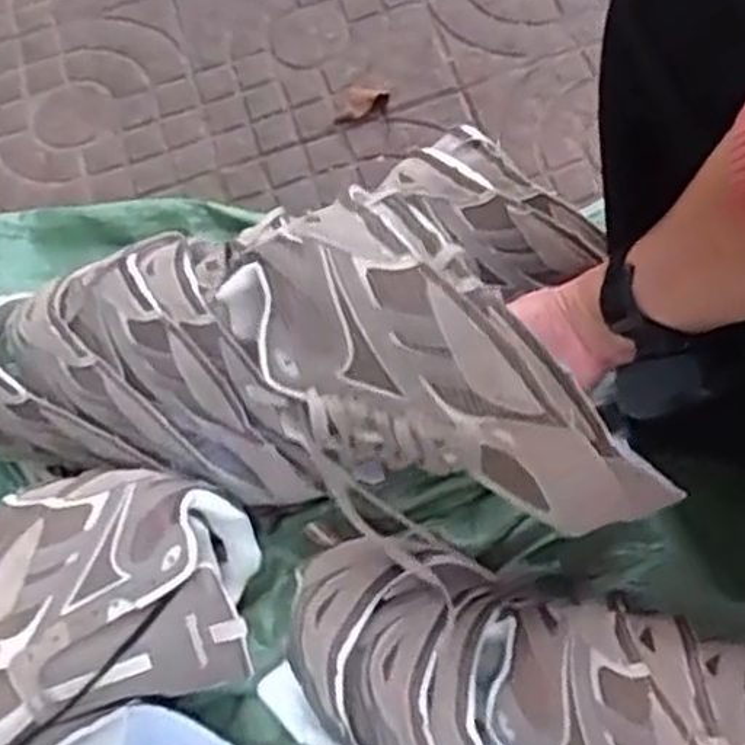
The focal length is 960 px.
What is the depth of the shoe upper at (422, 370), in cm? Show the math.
Edges: (240, 242), (672, 507)
Real size: about 27.6 cm
Size in pixels = sqrt((672 - 240)^2 + (507 - 242)^2) = 507 px
Depth = focal length * real size / size in pixels = 960 * 27.6 / 507 = 52.3 cm
